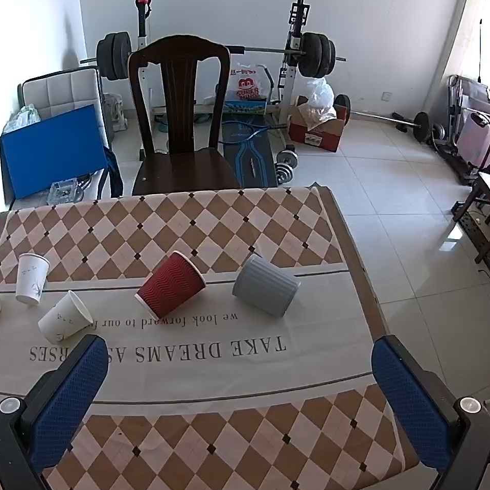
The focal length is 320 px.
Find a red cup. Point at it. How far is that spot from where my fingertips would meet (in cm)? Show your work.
Where the fingertips would meet: pixel (241, 334), depth ~ 12.9 cm
Red cup: pixel (175, 281), depth ~ 53.8 cm
Ahead = object depth - fingertip depth = 53.8 - 12.9 = 40.9 cm
Right of the fingertips ~ -11.0 cm
Down from the fingertips ~ 2.4 cm
Straight-line distance = sqrt(ahead**2 + right**2 + down**2) = sqrt(40.9**2 + (-11.0)**2 + 2.4**2) = 42.4 cm
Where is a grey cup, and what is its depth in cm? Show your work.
Position in the image: (263, 286)
Edges: (239, 272), (292, 300)
Size in pixels = sqrt((292 - 239)**2 + (300 - 272)**2) = 60 px
Physical size ~ 10.3 cm
Distance from the camera = focal length * physical size / size in pixels = 320 * 10.3 / 60 = 54.9 cm
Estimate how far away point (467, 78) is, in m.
2.089
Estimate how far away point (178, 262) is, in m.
0.547
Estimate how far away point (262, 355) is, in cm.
53.7
